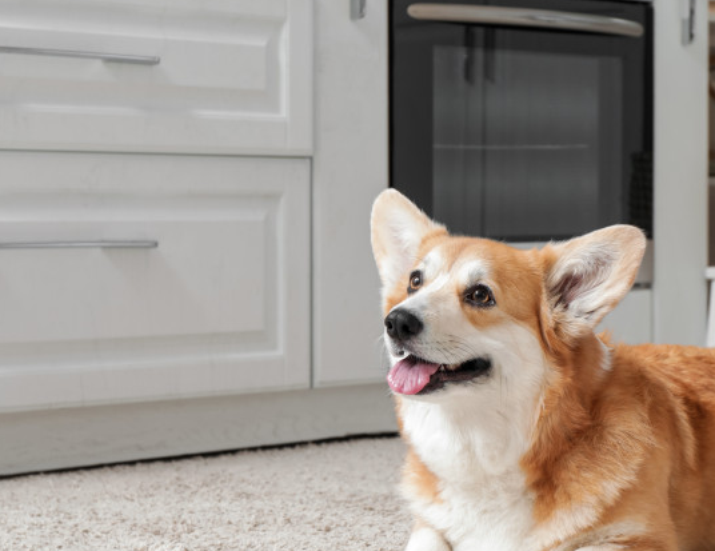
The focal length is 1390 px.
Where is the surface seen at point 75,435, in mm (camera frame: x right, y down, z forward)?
(-525, 298, 2581)

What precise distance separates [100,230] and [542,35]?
46.3 inches

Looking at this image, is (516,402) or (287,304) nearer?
(516,402)

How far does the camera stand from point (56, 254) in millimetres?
2473

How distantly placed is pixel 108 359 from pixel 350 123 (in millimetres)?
717

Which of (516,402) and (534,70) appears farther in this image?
(534,70)

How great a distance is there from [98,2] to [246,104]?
1.15 feet

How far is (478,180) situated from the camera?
3.06 m

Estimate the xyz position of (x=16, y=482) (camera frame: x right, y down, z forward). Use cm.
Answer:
(-59, 36, 241)

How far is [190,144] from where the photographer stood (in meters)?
2.63

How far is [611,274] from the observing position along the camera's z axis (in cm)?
162

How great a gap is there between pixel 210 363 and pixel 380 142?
2.01ft

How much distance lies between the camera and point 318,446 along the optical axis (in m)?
2.84

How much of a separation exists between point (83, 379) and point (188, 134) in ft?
1.64

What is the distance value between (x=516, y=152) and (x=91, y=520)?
145 cm

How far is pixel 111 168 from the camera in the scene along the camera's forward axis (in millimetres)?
2548

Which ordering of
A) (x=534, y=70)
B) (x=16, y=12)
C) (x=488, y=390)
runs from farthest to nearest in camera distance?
1. (x=534, y=70)
2. (x=16, y=12)
3. (x=488, y=390)

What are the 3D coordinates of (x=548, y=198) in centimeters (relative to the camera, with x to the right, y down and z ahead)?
(44, -18, 317)

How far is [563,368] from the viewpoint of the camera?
163cm

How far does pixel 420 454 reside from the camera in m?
1.68

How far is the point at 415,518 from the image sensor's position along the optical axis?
5.70 ft

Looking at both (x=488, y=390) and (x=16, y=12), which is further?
(x=16, y=12)

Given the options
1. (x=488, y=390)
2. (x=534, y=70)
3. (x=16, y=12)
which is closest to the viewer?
(x=488, y=390)
